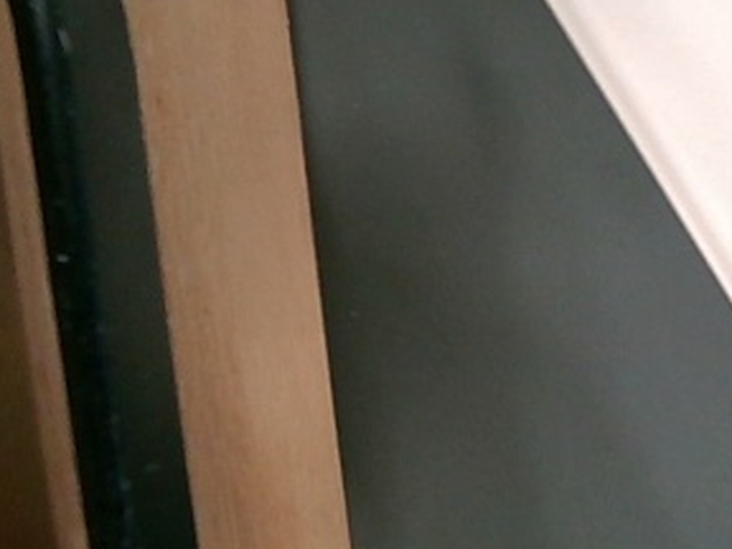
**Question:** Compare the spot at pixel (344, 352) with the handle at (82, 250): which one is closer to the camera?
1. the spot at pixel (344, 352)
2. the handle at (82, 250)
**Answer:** 2. the handle at (82, 250)

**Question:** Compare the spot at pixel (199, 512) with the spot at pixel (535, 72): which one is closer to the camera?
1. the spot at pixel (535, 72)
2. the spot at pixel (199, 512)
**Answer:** 2. the spot at pixel (199, 512)

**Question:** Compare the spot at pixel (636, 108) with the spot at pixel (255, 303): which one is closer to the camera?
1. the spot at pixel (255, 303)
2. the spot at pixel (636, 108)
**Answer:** 1. the spot at pixel (255, 303)

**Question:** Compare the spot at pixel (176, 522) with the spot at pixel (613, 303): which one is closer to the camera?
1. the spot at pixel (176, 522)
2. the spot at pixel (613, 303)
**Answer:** 1. the spot at pixel (176, 522)

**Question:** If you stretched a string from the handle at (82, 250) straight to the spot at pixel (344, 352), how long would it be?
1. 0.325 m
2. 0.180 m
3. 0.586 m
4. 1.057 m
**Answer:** 1. 0.325 m

